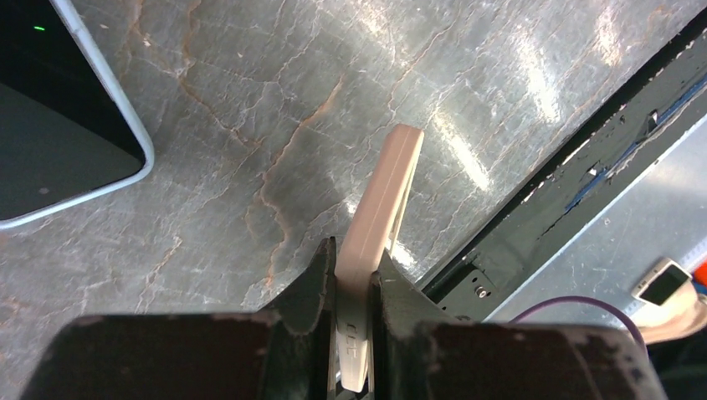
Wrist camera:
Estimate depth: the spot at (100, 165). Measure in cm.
Roughly 15.5 centimeters.
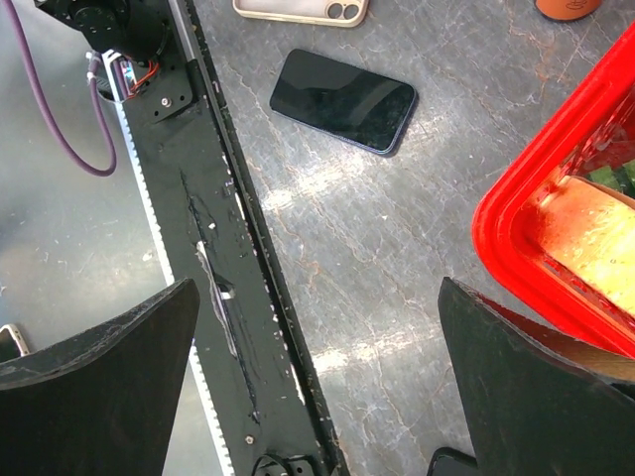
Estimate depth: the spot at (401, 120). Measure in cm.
Roughly 40.2 centimeters.
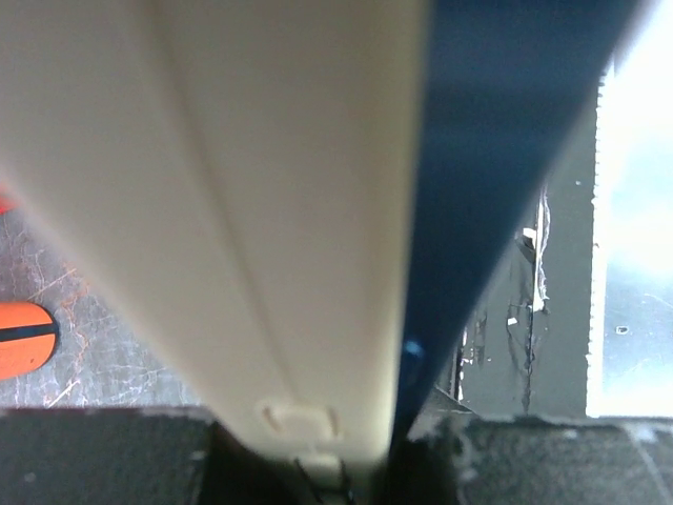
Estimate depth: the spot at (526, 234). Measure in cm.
Roughly 40.0 centimeters.
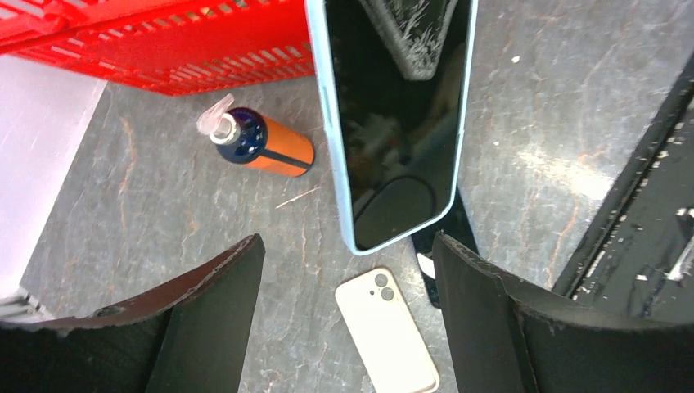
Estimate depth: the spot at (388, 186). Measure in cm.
Roughly 18.3 centimeters.
